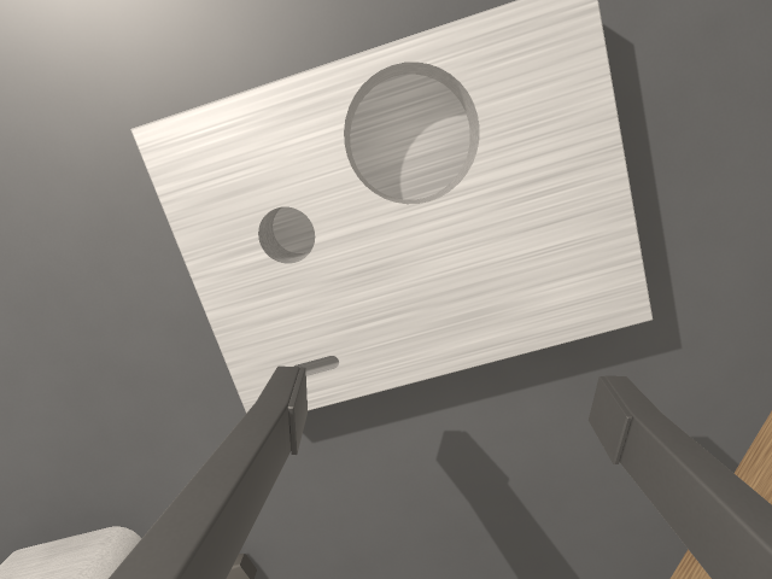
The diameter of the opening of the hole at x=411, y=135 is 4 centimeters.
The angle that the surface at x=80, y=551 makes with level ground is 90 deg.
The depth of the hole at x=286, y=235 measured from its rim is 2 centimeters.
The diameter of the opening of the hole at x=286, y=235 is 2 centimeters.
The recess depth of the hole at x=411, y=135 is 2 centimeters.
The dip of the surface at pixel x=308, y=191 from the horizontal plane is 0 deg.
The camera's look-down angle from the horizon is 75 deg.
